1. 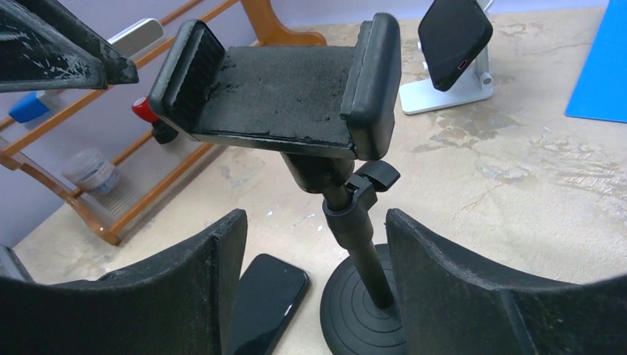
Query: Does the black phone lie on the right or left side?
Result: right
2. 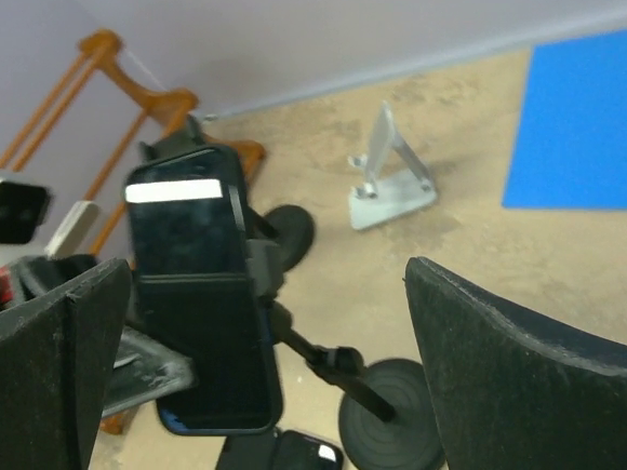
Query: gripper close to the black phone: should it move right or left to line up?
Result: left
